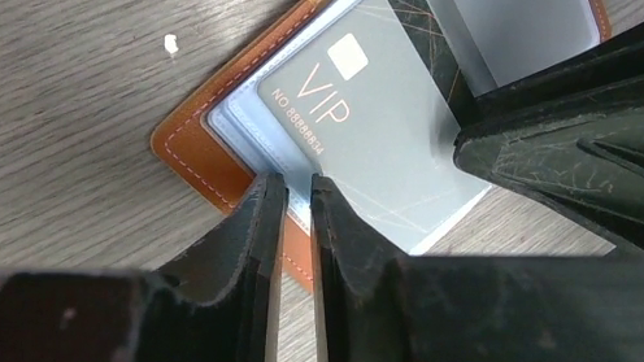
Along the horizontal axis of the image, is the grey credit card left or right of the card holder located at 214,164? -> right
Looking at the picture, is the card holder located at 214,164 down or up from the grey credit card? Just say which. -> down
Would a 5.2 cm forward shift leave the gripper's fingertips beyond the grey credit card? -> yes
